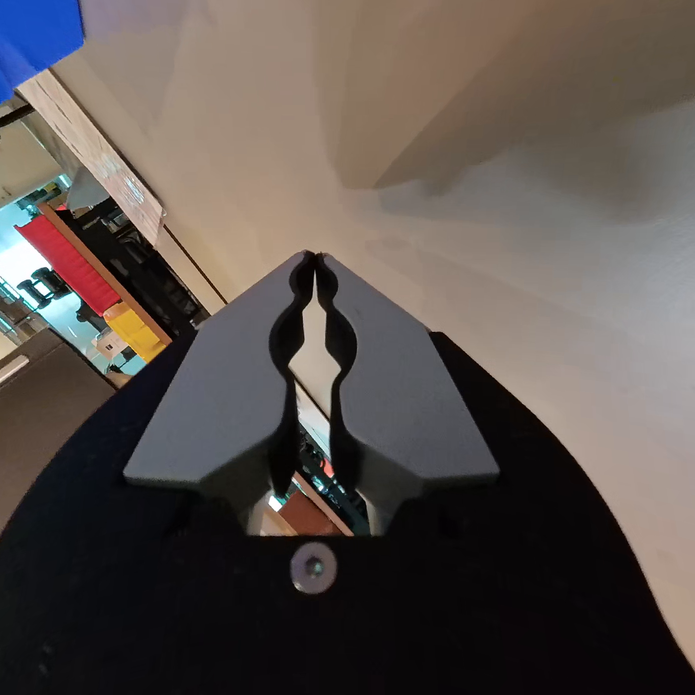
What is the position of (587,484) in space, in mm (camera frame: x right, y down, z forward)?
(38, 21, 70)

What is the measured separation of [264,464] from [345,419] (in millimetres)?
17

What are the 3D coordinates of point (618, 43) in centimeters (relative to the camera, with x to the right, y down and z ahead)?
(4.6, -5.2, 6.5)

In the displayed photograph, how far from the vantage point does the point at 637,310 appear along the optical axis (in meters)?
0.102

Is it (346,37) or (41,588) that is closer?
(41,588)

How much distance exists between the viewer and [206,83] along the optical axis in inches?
6.06

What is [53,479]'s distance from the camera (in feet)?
0.210

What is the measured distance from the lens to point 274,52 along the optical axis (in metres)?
0.116

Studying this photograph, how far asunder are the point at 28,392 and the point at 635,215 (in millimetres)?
450

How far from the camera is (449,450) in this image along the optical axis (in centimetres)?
7.4

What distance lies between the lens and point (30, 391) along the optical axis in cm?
35.2

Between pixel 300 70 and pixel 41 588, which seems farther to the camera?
pixel 300 70

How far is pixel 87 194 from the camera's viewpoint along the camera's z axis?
1.708 m

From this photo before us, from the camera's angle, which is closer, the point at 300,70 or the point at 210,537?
the point at 210,537

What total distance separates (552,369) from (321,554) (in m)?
0.114

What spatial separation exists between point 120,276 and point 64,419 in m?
1.360

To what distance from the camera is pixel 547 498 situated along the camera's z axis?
0.068 meters

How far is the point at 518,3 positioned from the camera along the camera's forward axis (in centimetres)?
6.9

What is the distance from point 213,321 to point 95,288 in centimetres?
162.8

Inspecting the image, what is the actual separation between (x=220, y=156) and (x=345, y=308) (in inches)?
5.63

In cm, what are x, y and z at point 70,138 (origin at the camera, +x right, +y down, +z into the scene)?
(-33.1, -24.9, 41.8)
